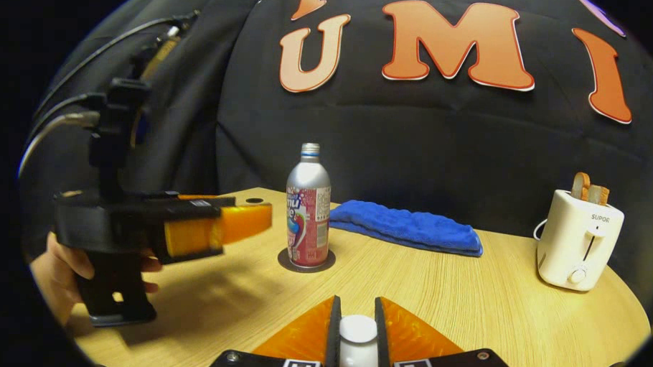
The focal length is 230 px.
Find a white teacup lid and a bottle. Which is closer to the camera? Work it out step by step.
White teacup lid: pixel (359, 340), depth ~ 10.3 cm
Bottle: pixel (309, 207), depth ~ 29.5 cm
Compare the depths: 10.3 < 29.5
Answer: white teacup lid
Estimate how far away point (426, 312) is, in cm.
23.8
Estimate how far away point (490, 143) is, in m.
0.43
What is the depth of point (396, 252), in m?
0.41
